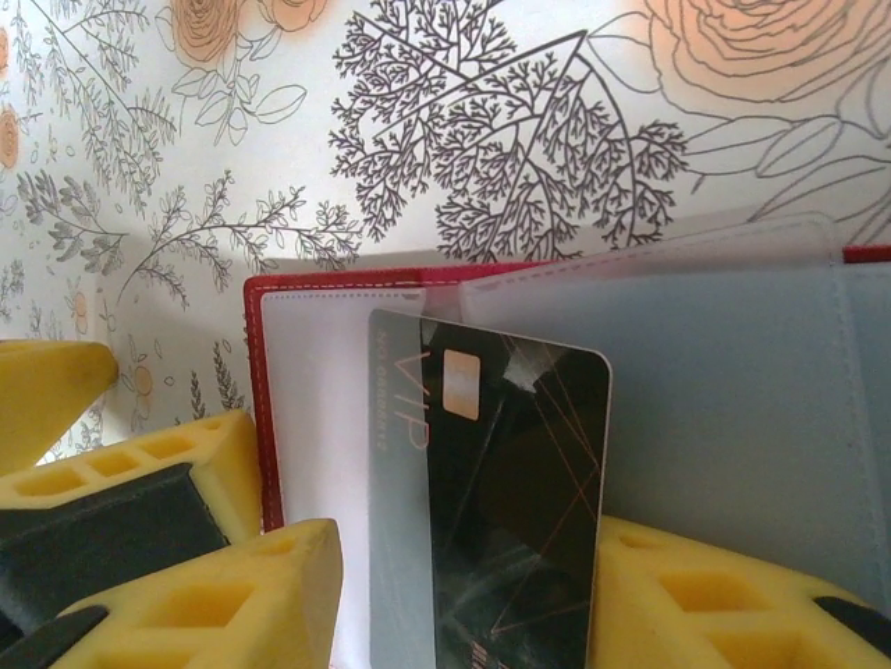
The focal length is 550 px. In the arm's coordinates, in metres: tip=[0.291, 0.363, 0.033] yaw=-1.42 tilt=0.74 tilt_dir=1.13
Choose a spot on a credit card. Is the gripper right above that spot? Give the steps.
Credit card: at (515, 475)
Going straight down, the gripper lands at: (477, 529)
Error right in the image ≈ 0.009 m
Error up in the image ≈ 0.012 m
Image right, in the arm's axes = (cos(yaw), sin(yaw)) = (cos(-1.42), sin(-1.42)) = (0.150, -0.989)
Image up, in the arm's axes = (-sin(yaw), cos(yaw)) = (0.989, 0.150)
Move = error right * image right + error up * image up = 0.009 * (0.150, -0.989) + 0.012 * (0.989, 0.150) = (0.013, -0.007) m
New position = tip + move = (0.291, 0.363) + (0.013, -0.007) = (0.304, 0.356) m
Distance to move = sqrt(0.013^2 + (-0.007)^2) = 0.015 m
Lined up (within 0.02 m)? 0.015 < 0.02, so yes
